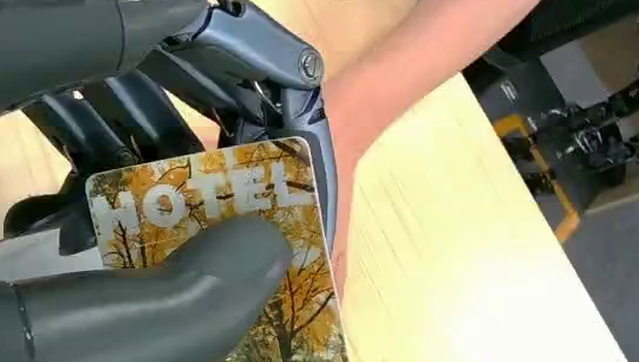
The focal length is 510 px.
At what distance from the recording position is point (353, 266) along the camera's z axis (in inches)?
13.22

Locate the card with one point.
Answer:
(292, 336)

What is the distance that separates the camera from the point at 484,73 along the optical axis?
693 millimetres

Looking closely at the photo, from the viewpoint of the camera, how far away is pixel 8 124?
0.211 meters

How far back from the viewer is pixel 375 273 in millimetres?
346

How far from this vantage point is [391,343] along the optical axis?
337 mm

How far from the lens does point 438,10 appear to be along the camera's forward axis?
37.0cm
